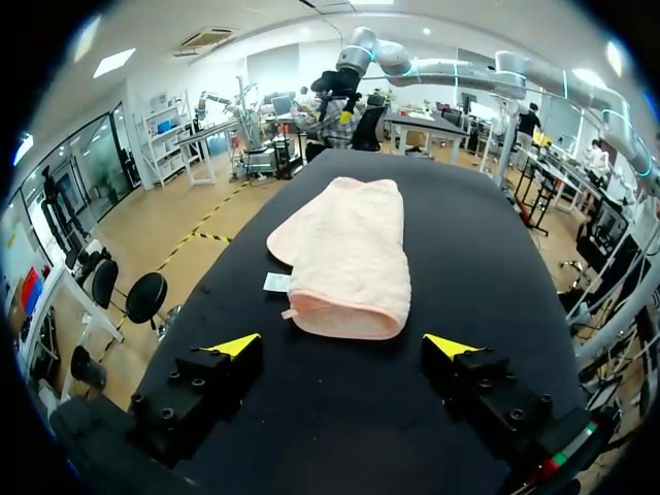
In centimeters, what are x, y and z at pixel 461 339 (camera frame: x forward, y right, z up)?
(24.7, 16.5, -11.3)

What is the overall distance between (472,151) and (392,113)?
2.657 m

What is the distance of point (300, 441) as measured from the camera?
0.166m

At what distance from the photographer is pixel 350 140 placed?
5.943 feet

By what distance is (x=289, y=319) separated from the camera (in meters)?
0.281

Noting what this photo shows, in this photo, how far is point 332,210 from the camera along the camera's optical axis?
0.416m

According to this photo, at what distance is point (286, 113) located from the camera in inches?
75.02

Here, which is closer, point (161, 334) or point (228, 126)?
point (161, 334)

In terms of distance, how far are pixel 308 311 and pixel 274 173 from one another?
249.0cm

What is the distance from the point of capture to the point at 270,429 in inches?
6.86

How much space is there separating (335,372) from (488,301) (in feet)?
0.840

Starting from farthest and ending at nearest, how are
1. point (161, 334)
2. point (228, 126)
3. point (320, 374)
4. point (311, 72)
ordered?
point (311, 72) → point (228, 126) → point (161, 334) → point (320, 374)

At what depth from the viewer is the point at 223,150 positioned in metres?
3.626

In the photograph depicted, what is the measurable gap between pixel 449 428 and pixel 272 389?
0.686 feet

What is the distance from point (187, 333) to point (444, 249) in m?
0.461

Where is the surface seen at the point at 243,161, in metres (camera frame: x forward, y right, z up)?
(2.411, -1.217, 1.207)

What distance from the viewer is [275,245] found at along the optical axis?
37.3cm

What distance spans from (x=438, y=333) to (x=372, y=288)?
112 millimetres

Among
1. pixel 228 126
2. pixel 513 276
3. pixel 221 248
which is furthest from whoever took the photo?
pixel 228 126

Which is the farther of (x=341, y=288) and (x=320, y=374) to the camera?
(x=341, y=288)

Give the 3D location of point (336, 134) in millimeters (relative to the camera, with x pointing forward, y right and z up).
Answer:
(1759, -25, 1097)

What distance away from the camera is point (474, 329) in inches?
10.02
